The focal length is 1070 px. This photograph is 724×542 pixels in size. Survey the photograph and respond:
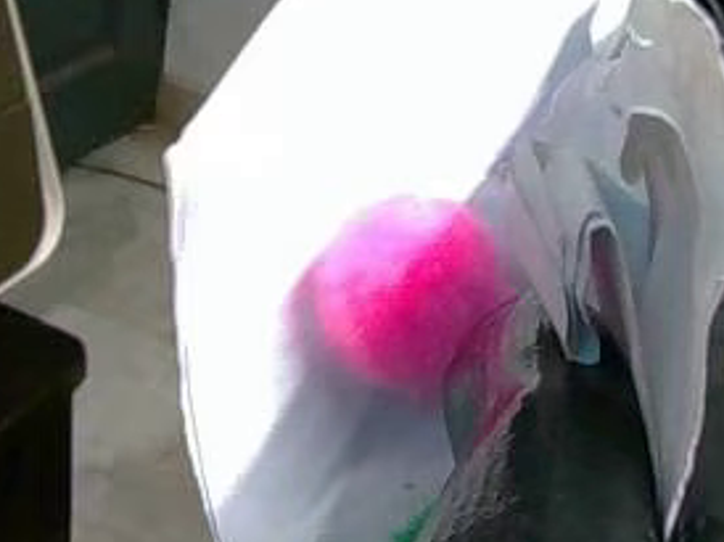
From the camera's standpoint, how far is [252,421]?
11.6 centimetres

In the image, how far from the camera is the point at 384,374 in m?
0.117

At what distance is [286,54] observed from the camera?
0.128m

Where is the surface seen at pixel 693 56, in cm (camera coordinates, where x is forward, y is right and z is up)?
(9.5, 3.0, 1.9)

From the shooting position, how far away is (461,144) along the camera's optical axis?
0.126 metres

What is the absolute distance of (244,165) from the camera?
0.402 feet

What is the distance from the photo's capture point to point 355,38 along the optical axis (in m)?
0.130

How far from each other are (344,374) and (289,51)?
0.039 meters

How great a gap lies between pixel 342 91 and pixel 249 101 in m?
0.011

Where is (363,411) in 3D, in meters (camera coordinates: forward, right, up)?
(0.117, 0.000, -0.015)

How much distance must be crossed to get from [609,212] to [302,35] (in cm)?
5.5

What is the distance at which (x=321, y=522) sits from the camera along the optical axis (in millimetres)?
114

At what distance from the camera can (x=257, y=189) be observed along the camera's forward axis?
122mm

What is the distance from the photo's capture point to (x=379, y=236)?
0.118 metres

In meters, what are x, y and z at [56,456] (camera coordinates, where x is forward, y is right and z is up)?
(0.725, -0.192, -0.119)
